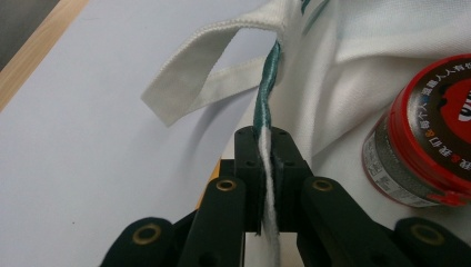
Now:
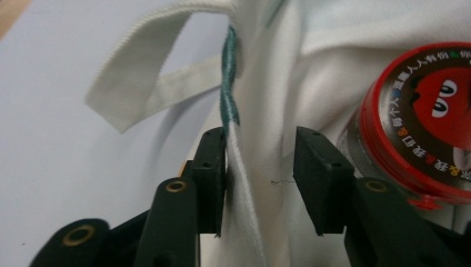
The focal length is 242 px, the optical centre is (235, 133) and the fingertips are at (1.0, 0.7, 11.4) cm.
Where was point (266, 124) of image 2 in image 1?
[297, 126]
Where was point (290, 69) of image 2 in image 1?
[324, 76]
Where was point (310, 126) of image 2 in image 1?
[339, 128]
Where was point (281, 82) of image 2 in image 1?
[314, 88]
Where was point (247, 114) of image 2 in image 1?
[279, 116]
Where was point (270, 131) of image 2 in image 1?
[301, 133]
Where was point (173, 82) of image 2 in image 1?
[212, 83]
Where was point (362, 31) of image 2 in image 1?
[397, 41]
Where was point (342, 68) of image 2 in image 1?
[373, 75]
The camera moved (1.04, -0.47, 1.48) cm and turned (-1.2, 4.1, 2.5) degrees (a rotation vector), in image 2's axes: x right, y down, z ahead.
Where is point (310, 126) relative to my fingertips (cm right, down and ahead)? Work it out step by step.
Same point in image 1: (339, 128)
Lens distortion: small
Corrected for the turn = (339, 128) rotated by (1.2, -4.1, -2.5) degrees = (319, 119)
Shift in x = 319 - 310 = 9 px, too small to triangulate
Depth by eye ≈ 15.3 cm
Right of the camera = (x - centre x) · depth / focal length = (310 - 235) · 15.3 / 242 = 4.7 cm
Down from the camera = (y - centre y) · depth / focal length = (126 - 133) · 15.3 / 242 = -0.4 cm
Offset = (right, down, depth) - fingertips = (4.7, -0.4, 15.3) - (1.0, 0.7, 11.4) = (3.7, -1.1, 3.9) cm
Between the fingers? no
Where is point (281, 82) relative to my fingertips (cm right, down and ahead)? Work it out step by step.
Same point in image 1: (314, 88)
Lens distortion: small, but the shift is too small to rely on once the turn is undone
Depth by eye ≈ 12.7 cm
Right of the camera = (x - centre x) · depth / focal length = (281 - 235) · 12.7 / 242 = 2.4 cm
Down from the camera = (y - centre y) · depth / focal length = (82 - 133) · 12.7 / 242 = -2.7 cm
Offset = (right, down, depth) - fingertips = (2.4, -2.7, 12.7) - (1.0, 0.7, 11.4) = (1.4, -3.4, 1.3) cm
Between the fingers? no
